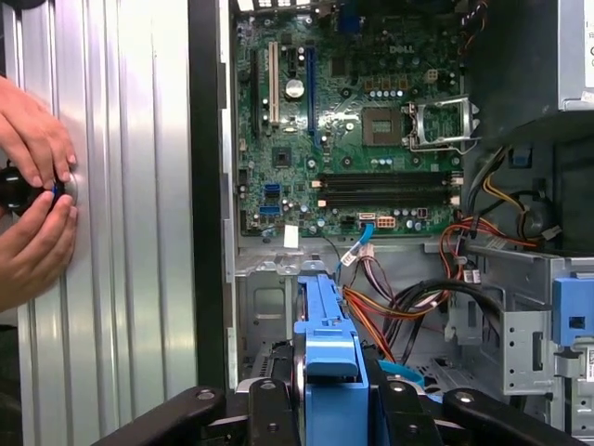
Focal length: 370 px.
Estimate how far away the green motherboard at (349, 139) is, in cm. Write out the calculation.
True size ≈ 23.2 cm
Endpoints: (349, 18), (349, 234)
Size in pixels = 234 - 18 = 216 px
Depth = focal length · true size / size in pixels = 370 · 23.2 / 216 = 39.7 cm
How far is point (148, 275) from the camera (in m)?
0.426
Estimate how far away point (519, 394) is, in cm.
26.2
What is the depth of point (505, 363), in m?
0.260
